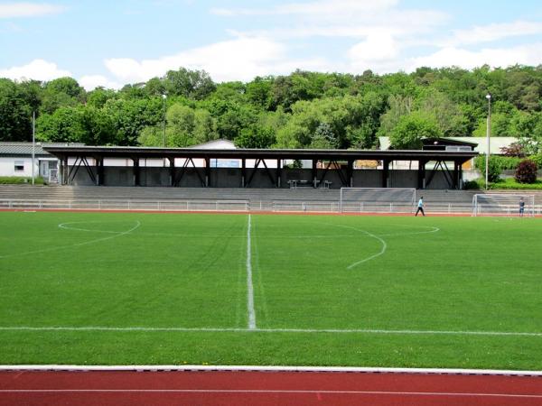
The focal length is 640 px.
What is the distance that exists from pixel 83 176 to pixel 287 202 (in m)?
24.4

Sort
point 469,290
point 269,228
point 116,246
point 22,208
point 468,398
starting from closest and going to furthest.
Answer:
1. point 468,398
2. point 469,290
3. point 116,246
4. point 269,228
5. point 22,208

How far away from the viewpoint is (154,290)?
604 inches

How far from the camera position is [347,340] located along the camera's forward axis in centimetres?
1100

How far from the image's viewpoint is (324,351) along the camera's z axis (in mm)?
10320

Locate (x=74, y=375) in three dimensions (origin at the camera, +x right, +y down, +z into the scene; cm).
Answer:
(-279, 246, 907)

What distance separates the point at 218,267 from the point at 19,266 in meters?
5.87

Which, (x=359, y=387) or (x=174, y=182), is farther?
(x=174, y=182)

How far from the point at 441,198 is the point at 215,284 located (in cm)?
4938

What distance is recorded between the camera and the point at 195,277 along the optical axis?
17375 mm

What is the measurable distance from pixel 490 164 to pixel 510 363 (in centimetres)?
6380

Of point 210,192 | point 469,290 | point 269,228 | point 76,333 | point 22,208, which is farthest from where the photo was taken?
point 210,192

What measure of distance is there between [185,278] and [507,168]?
68.2 m

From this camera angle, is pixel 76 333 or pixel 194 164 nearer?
pixel 76 333

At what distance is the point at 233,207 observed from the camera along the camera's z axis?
55062mm

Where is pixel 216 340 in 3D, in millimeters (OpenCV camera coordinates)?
(-933, 2353, 10906)

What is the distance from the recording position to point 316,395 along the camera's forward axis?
8.42m

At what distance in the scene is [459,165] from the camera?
6644 centimetres

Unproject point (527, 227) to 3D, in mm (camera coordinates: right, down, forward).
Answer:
(14813, 1437, 36938)

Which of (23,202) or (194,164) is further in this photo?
(194,164)

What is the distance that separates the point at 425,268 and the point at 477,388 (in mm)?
11154

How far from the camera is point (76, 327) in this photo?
38.2 ft

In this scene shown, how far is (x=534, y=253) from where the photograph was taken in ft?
77.7
